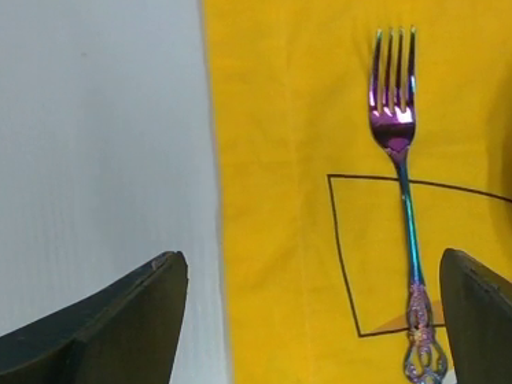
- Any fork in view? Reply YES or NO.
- YES
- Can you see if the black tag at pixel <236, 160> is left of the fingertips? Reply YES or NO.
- I don't see a black tag.
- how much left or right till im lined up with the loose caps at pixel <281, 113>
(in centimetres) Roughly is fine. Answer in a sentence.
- The camera can't see the loose caps from here.
